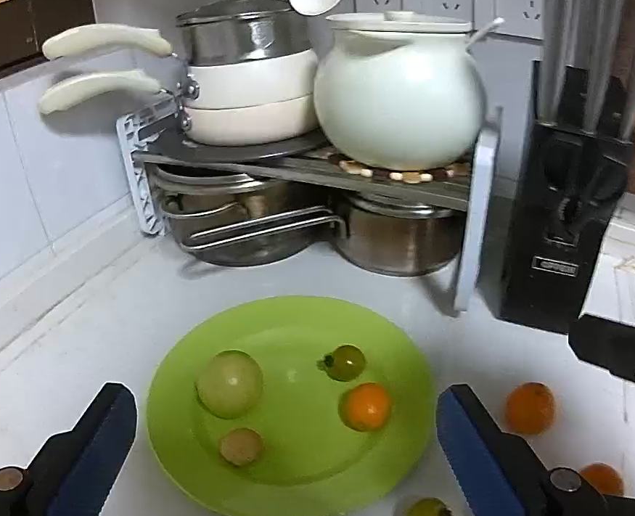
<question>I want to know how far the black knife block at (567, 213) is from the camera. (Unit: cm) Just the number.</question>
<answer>33.3</answer>
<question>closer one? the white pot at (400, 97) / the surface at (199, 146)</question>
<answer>white pot at (400, 97)</answer>
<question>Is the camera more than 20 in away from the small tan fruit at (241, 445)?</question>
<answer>No.</answer>
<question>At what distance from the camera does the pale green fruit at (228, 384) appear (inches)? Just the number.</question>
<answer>11.9</answer>
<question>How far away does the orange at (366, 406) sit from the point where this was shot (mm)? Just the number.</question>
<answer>300</answer>
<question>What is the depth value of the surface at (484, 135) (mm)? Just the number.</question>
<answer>339</answer>
